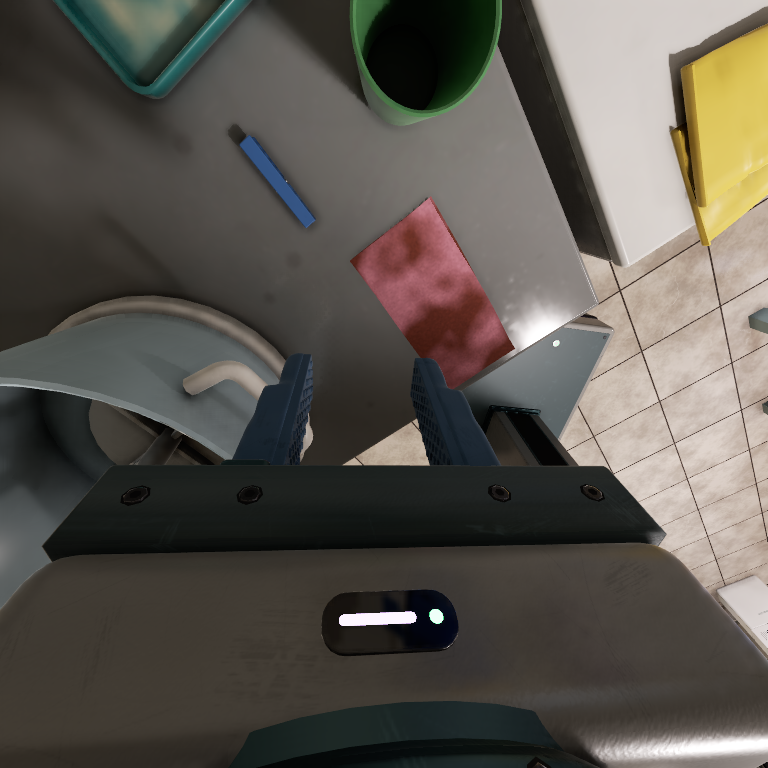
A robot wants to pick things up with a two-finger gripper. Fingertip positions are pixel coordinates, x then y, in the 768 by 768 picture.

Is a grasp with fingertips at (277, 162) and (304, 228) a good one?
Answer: No

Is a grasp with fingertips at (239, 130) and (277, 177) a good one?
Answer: No

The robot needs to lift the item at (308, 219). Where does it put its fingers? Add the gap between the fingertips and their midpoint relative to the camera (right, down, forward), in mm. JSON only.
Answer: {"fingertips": [[266, 198], [297, 169]], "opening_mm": 34, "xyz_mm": [-83, -163, 284]}

